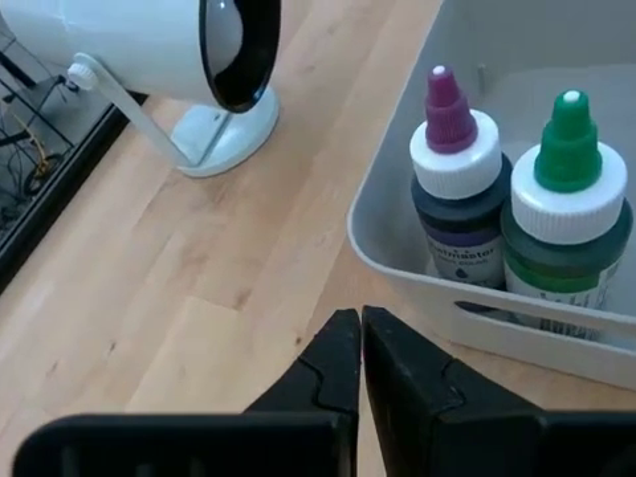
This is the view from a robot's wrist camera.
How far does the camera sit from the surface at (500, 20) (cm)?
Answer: About 24.5 cm
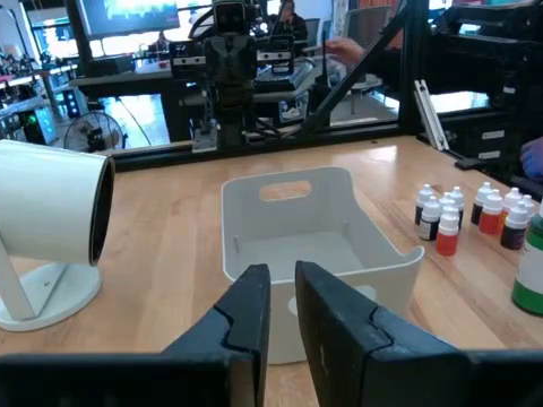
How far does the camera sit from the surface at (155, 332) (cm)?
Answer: About 31.1 cm
